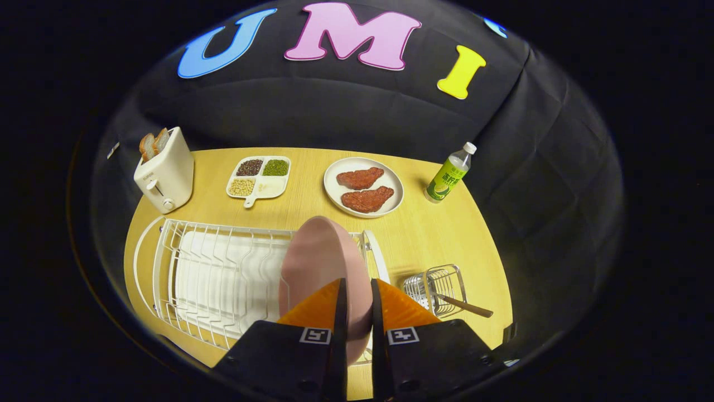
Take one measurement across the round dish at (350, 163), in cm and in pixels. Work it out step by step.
Actual size ≈ 20.2 cm
Edges: (324, 174), (401, 200)
Size in the image = sqrt((401 - 324)^2 + (200 - 174)^2) = 81 px
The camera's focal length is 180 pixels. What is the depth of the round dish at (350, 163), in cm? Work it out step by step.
Distance from the camera = focal length * actual size / size in the image = 180 * 20.2 / 81 = 44.9 cm
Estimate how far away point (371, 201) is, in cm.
41.5
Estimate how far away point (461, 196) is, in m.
0.531
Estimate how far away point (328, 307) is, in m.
0.094
